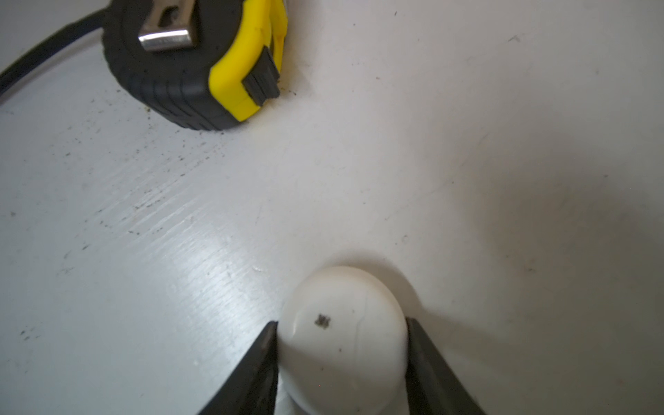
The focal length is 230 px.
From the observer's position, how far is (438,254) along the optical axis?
105 mm

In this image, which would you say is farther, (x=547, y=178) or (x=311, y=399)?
(x=547, y=178)

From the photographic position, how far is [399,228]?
0.107 m

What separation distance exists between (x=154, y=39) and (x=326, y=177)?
0.269 feet

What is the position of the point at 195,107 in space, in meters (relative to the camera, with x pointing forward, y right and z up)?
(0.096, -0.060, 0.036)

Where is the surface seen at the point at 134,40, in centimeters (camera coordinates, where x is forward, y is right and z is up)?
(9.2, -8.2, 6.0)

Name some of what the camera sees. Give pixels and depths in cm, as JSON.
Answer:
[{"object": "black-and-yellow tape measure", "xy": [194, 65], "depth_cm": 9.0}, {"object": "white rounded charging case", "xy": [343, 345], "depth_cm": 8.5}]

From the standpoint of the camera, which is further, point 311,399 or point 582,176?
point 582,176

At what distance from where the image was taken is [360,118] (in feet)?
0.381

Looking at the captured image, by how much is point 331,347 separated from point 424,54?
135 mm

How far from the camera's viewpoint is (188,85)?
0.089 metres

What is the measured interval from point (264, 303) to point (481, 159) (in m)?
0.118

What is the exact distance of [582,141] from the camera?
0.111 metres

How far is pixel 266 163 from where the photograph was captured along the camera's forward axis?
11.3 cm

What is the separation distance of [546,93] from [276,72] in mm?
133

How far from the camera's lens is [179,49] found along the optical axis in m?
0.090

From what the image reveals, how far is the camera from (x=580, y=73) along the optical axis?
11.8 cm
